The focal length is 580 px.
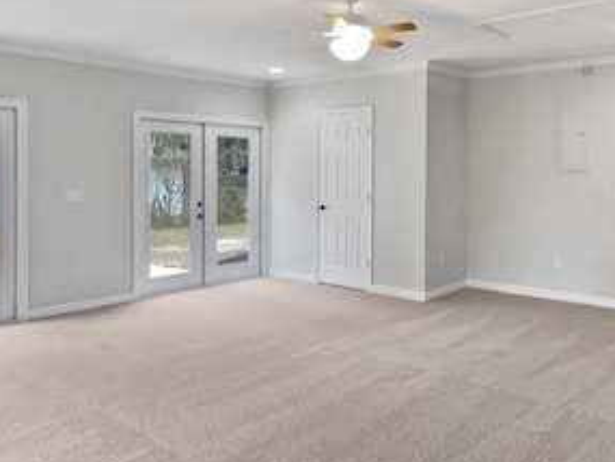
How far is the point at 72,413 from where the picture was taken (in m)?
3.63

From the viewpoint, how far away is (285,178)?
7.63m

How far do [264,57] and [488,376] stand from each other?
3786mm

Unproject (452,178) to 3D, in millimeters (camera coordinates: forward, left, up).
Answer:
(6535, -1709, 632)

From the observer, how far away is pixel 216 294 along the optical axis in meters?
6.80

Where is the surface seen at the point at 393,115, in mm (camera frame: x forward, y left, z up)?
(6366, -1002, 1321)

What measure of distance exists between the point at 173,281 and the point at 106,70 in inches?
97.5

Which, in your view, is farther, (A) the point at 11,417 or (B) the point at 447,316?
(B) the point at 447,316

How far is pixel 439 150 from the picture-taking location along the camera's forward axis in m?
6.28

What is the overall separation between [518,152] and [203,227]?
3.84 meters

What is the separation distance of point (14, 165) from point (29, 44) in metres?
1.13

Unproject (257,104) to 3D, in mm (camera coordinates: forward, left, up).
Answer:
(7606, 616, 1691)

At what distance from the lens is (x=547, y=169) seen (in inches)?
240

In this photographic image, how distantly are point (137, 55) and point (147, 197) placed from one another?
1587mm

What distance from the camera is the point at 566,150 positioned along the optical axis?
19.4ft

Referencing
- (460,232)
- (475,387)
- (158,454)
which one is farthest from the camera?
(460,232)

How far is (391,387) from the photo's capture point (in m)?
3.82

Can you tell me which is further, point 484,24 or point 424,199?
point 424,199

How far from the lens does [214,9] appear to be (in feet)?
13.5

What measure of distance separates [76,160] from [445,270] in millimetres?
4114

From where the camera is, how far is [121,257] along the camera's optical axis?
6.51 m

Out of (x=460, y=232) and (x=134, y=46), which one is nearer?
(x=134, y=46)

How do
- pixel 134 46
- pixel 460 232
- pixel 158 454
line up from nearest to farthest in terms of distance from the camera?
pixel 158 454 → pixel 134 46 → pixel 460 232
